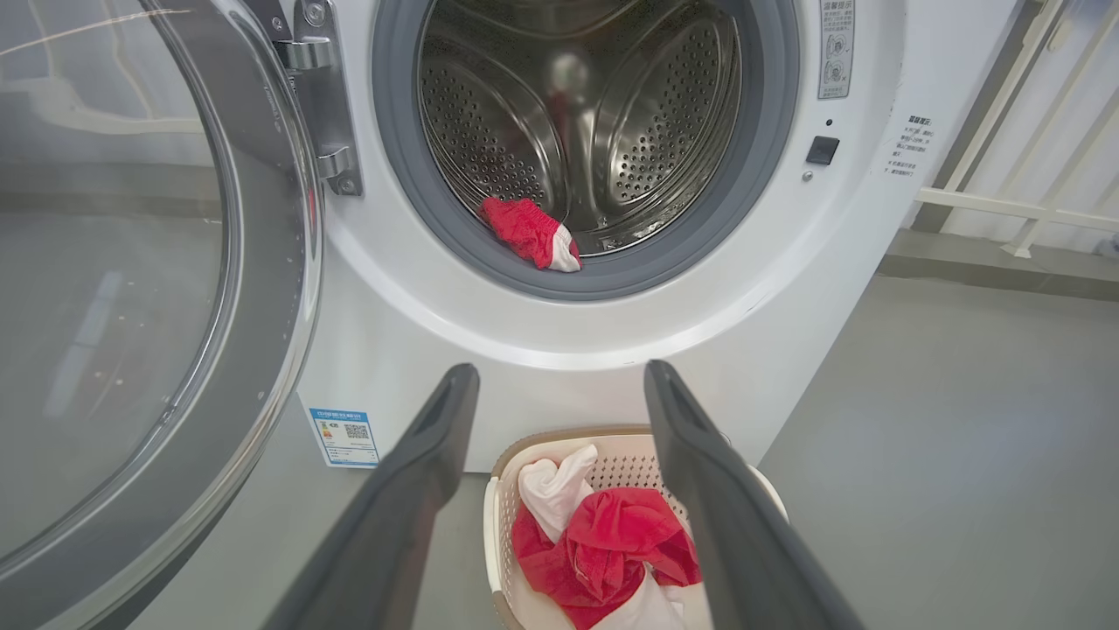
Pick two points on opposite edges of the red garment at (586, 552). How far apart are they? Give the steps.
True size ≈ 17.1 cm
Edges: (526, 578), (675, 515)
Apparent size = √((675 - 526)² + (578 - 515)²) = 162 px
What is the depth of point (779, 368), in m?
0.48
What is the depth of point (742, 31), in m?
0.33
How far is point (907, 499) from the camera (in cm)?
61.2
